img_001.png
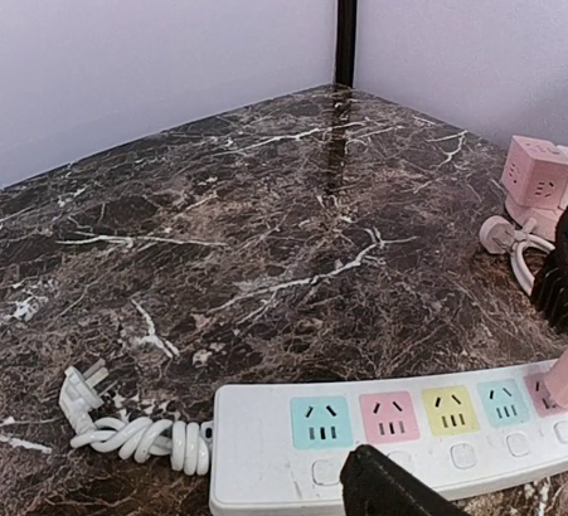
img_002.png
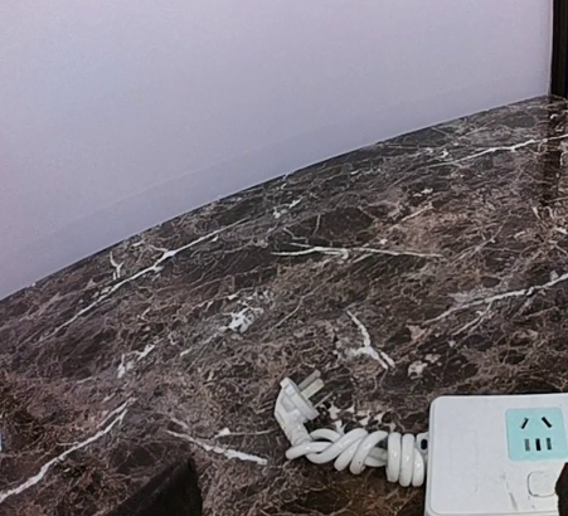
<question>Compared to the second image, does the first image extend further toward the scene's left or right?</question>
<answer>Right</answer>
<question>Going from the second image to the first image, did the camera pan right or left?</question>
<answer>Right</answer>
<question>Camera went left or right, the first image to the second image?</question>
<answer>Left</answer>
